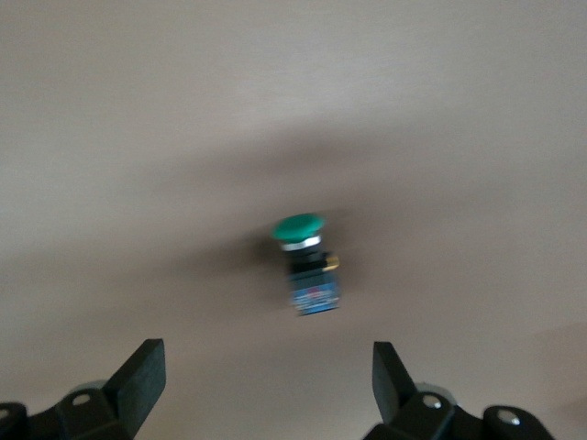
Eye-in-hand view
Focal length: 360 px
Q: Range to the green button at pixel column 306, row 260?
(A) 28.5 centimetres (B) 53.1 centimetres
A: A
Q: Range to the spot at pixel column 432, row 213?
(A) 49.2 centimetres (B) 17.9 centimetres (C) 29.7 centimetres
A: C
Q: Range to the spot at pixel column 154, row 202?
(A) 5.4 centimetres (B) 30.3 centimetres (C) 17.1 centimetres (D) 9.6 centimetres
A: B
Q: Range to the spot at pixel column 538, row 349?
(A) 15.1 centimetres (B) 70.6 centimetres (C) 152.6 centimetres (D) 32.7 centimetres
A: D
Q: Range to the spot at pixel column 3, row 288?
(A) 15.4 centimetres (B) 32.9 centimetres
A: B
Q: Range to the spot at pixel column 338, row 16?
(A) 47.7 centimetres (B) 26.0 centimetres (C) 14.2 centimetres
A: B
